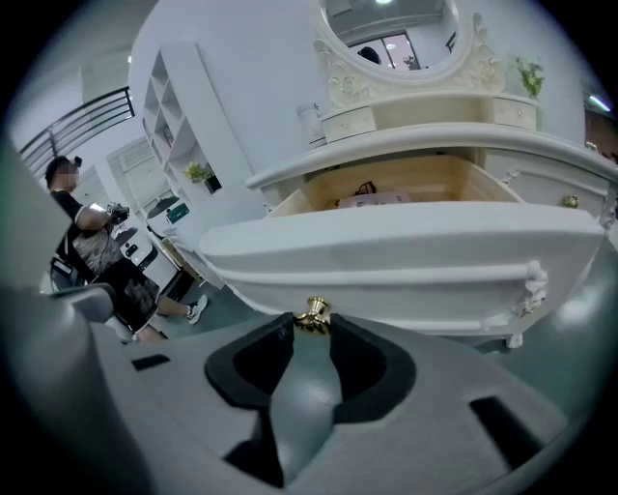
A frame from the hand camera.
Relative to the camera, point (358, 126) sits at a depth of 366 millimetres.
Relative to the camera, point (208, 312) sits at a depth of 1133 millimetres.
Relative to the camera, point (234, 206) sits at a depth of 804 millimetres.
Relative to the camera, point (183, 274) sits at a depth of 1448 millimetres.
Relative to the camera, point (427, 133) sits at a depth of 131 millimetres.
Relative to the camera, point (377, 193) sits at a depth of 296 millimetres.
